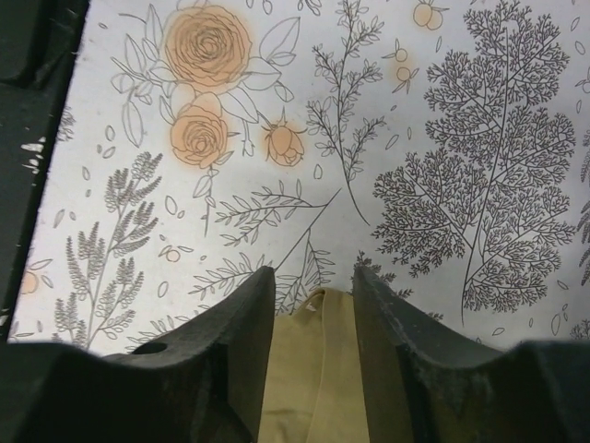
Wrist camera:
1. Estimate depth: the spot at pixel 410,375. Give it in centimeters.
5.8 cm
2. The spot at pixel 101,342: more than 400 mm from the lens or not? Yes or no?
No
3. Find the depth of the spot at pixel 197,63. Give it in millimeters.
187 mm
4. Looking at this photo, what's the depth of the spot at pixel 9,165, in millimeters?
184 mm
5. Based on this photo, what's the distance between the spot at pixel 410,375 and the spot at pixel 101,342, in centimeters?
17.3 cm
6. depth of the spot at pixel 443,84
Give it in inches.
7.6 in
